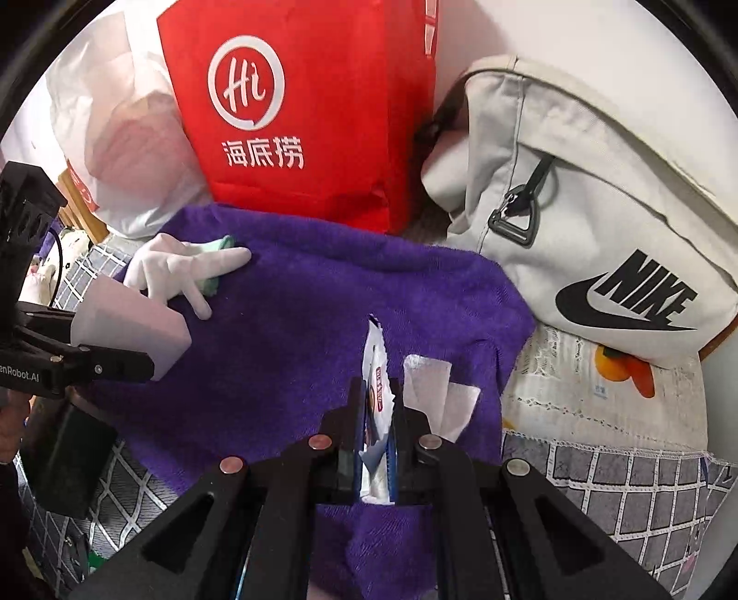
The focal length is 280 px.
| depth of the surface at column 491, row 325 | 162 millimeters |
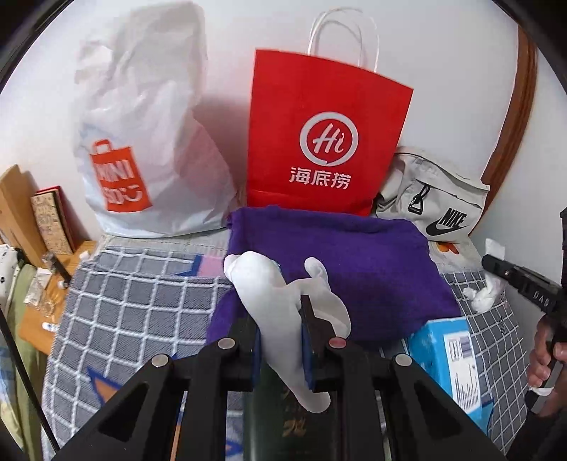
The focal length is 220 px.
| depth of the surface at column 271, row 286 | 105 millimeters |
